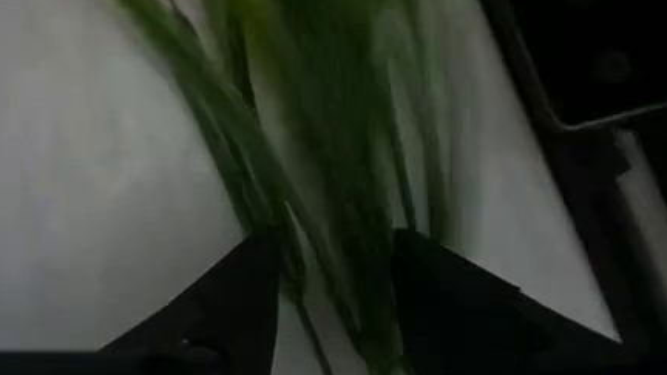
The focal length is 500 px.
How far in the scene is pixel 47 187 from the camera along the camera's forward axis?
4.31 inches

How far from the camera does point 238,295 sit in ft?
0.242

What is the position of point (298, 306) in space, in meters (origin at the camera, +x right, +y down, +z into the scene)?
(-0.009, 0.029, 0.123)

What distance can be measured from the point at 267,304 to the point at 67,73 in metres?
0.074

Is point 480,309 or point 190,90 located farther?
point 190,90

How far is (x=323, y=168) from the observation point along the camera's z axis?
12.4 centimetres

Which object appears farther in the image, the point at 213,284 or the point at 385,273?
the point at 385,273

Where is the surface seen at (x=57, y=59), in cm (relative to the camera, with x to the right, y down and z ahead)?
(-6.5, -3.0, 11.2)

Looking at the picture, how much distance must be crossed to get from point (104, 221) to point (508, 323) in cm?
8.7

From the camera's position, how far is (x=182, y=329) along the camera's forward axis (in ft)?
0.203

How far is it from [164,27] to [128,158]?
0.110ft

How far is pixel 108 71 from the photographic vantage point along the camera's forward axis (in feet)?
0.377

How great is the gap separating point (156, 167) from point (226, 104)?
2.2 centimetres

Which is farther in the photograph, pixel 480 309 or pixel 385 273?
pixel 385 273

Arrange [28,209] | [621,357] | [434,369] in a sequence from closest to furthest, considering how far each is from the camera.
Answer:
[621,357], [434,369], [28,209]

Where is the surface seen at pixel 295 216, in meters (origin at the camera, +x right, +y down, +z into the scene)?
(-0.010, 0.007, 0.123)

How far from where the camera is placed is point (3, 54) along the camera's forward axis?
0.359ft

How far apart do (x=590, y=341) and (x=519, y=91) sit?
0.318 feet

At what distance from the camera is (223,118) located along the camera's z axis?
4.71 inches

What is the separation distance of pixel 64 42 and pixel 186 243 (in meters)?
0.056

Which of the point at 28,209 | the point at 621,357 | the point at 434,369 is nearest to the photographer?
the point at 621,357

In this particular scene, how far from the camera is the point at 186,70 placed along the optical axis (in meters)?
0.119

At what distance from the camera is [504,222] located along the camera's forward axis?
5.60 inches
